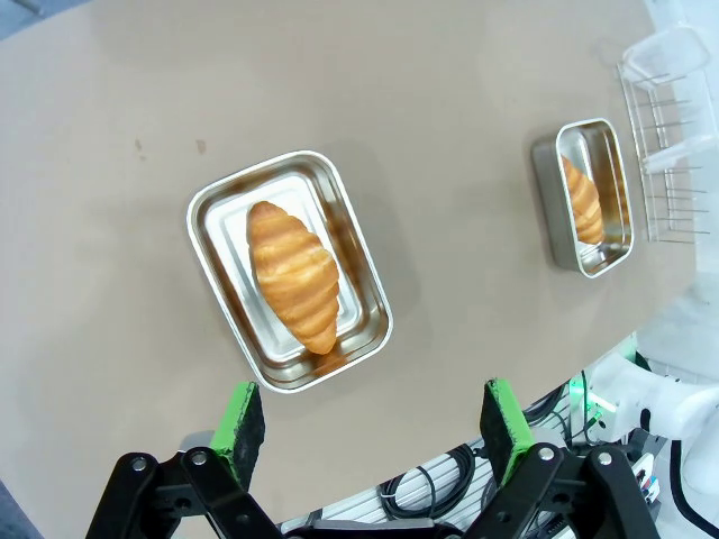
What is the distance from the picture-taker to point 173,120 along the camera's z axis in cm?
31.7

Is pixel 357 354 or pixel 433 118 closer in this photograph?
pixel 357 354

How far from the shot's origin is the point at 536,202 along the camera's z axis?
45.8 cm

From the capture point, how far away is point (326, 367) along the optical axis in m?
0.353

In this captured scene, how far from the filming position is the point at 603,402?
69.0 cm

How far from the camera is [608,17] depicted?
0.479 meters

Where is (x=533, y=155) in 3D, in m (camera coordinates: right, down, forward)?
(0.208, -0.143, 0.445)

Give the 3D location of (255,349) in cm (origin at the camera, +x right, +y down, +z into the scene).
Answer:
(-9.6, 6.9, 36.1)

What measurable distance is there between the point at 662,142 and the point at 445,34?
46.7 centimetres

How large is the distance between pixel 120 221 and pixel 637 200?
69.1cm

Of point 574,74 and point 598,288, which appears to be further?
point 598,288

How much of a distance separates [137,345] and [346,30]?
14.29 inches

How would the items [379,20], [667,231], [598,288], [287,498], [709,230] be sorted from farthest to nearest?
[709,230] > [667,231] > [598,288] > [287,498] > [379,20]

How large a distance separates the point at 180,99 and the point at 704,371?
108.8cm

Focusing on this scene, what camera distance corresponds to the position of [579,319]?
0.513m

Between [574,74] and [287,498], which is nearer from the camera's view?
[287,498]

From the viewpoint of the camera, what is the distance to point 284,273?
1.071 feet

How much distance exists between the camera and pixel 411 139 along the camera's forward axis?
394 millimetres

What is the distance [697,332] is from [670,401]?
23.4 centimetres

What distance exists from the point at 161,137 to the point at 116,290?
142 mm

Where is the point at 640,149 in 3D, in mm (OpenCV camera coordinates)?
(457, -203, 528)

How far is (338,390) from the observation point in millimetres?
405

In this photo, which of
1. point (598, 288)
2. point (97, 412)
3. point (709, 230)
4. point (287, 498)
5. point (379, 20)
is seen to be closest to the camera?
point (97, 412)
